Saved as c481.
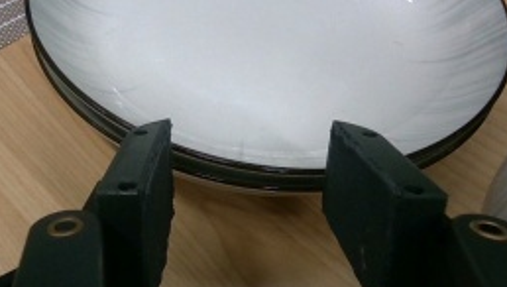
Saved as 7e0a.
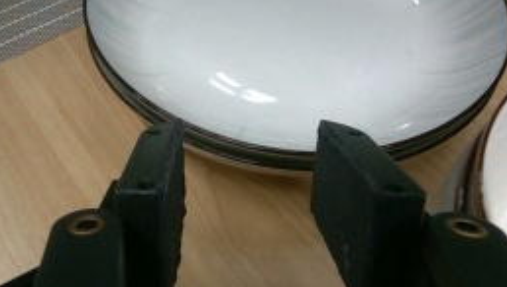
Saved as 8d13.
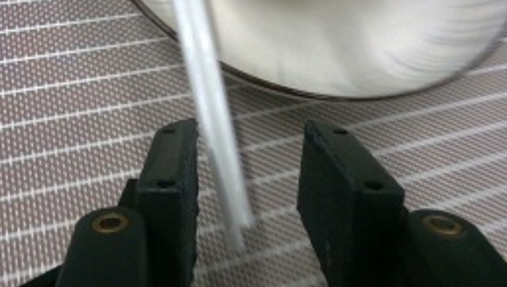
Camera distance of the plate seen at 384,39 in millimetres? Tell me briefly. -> I'd say 181 mm.
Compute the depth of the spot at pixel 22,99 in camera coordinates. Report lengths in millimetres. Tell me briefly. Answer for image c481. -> Maybe 162 mm.
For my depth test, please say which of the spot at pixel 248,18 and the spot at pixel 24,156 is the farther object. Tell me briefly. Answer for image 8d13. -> That would be the spot at pixel 248,18.
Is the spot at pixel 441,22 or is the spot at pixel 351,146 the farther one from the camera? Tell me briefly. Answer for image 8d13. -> The spot at pixel 441,22 is further away.
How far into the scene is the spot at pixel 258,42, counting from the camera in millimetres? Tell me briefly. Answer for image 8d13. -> Roughly 167 mm.
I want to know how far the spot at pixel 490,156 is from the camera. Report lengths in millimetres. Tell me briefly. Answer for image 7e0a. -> 98 mm.
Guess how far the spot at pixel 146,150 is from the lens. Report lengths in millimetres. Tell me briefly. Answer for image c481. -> 81 mm or so.
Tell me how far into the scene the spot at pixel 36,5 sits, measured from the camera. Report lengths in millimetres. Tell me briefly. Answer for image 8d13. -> It's roughly 157 mm from the lens.
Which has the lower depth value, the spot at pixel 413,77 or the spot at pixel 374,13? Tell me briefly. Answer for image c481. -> the spot at pixel 413,77
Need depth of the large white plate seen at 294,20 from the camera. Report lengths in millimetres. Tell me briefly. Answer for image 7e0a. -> The large white plate seen at 294,20 sits about 216 mm away.
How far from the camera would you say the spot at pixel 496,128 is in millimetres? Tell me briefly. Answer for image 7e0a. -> It's roughly 101 mm from the lens.
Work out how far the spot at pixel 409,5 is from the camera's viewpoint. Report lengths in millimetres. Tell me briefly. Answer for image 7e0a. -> Roughly 218 mm.
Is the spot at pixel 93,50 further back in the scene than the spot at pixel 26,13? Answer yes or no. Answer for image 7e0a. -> no
